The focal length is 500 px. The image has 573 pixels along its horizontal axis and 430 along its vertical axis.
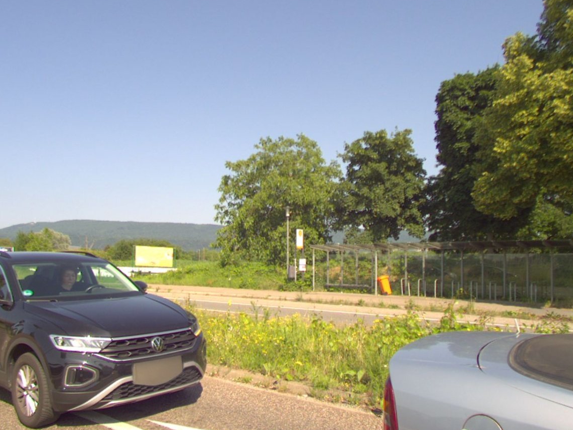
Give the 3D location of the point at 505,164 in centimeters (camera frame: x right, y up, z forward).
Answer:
(845, 189, 2033)

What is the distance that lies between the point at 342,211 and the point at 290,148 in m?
5.58

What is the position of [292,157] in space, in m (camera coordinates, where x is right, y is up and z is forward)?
(0.40, 3.85, 35.19)

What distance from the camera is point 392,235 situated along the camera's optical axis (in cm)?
3709

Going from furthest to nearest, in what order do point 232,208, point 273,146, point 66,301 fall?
1. point 232,208
2. point 273,146
3. point 66,301

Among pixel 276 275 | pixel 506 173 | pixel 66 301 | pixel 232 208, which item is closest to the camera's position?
pixel 66 301

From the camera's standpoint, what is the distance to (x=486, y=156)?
25.2 meters

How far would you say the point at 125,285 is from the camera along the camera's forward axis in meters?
5.66

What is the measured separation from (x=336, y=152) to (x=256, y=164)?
228 inches

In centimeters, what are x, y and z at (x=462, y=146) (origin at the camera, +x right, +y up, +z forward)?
(990, 371, 2957)

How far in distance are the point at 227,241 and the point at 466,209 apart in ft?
56.4

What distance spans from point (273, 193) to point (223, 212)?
681 centimetres

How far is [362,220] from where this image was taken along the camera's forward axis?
33029 mm

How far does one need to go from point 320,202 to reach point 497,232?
35.7ft

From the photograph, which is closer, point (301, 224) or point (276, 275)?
point (276, 275)

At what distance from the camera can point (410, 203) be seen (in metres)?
32.8

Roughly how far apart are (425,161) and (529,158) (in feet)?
45.2

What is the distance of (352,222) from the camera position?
33.8 meters

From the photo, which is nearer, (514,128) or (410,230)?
(514,128)

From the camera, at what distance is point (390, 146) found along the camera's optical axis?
32425 mm

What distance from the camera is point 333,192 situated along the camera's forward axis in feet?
121

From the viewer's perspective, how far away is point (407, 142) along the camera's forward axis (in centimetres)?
3381

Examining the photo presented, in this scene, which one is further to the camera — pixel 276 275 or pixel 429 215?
pixel 429 215
